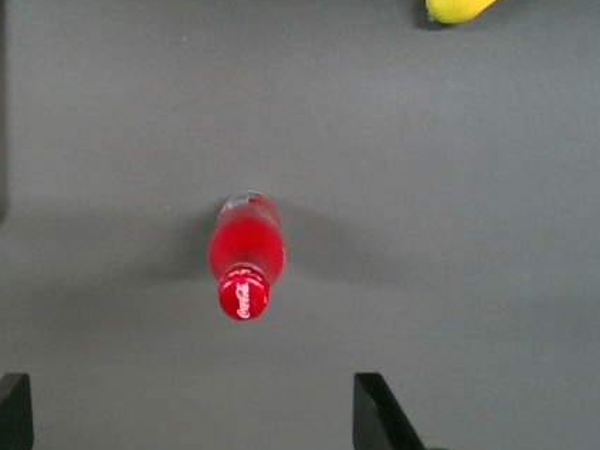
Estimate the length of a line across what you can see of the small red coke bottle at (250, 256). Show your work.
Physical size ~ 4.9 cm
Endpoints: (209, 256), (284, 256)
Size in the image = 284 - 209 = 75 px
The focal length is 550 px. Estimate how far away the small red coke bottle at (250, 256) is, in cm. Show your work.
Depth = focal length * physical size / size in the image = 550 * 4.9 / 75 = 35.9 cm
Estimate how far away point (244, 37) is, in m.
0.450
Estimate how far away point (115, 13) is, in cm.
45.1
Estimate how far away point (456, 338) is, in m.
0.488
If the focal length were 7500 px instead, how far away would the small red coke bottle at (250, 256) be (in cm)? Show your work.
Depth = focal length * physical size / size in the image = 7500 * 4.9 / 75 = 490.0 cm
